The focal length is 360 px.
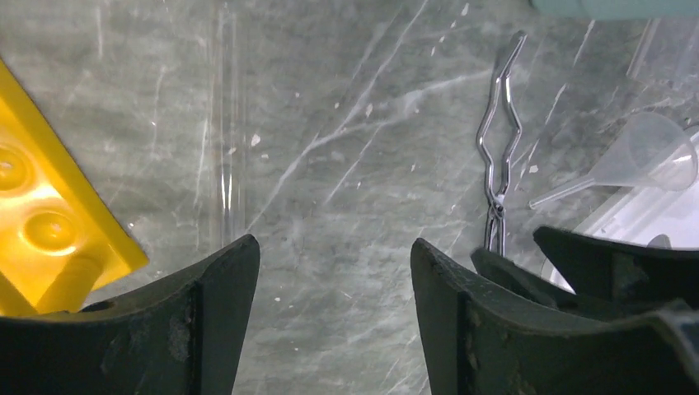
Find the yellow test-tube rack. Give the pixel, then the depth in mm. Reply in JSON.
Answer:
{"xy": [49, 222], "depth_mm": 158}

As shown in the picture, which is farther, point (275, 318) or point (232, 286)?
point (275, 318)

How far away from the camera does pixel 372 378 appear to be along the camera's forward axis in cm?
27.9

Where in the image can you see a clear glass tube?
(224, 123)

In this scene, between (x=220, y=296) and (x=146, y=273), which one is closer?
(x=220, y=296)

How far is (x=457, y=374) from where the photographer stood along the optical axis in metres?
0.09

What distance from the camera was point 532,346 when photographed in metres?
0.05

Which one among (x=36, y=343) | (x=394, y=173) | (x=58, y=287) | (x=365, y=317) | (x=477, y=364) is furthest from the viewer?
(x=365, y=317)

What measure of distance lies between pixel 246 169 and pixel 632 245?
0.22 metres

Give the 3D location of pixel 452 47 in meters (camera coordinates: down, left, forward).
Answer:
(-0.092, -0.063, 0.213)

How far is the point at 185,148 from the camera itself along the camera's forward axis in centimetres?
18.0

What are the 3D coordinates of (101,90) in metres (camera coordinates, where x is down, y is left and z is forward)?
(-0.050, 0.112, 0.160)

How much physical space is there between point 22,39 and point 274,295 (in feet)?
0.57

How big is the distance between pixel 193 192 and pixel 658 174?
0.37m

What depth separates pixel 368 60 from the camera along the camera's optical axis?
198mm

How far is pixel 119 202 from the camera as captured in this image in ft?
0.58

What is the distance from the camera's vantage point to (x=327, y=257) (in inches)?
9.04

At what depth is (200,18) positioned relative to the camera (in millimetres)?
165

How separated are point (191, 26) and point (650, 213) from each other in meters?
0.39
